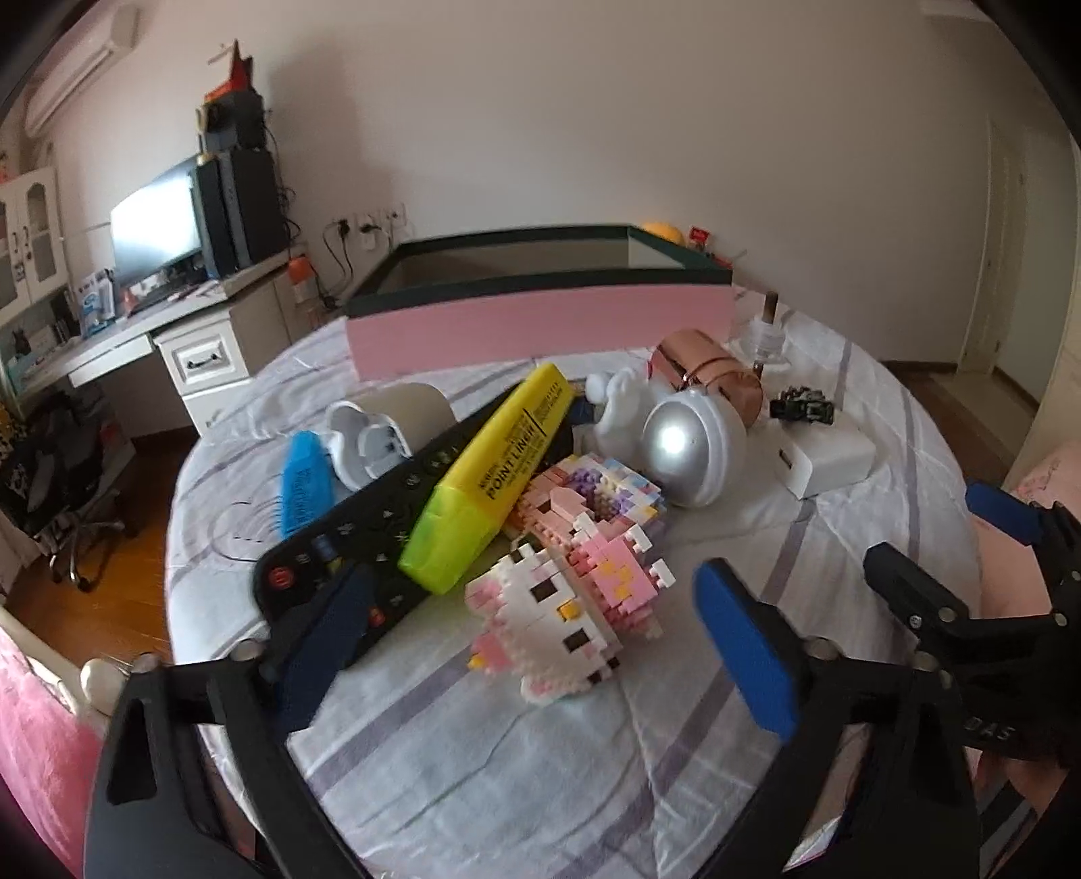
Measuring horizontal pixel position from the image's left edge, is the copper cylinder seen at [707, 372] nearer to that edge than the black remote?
no
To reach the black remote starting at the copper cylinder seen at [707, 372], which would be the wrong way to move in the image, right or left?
right
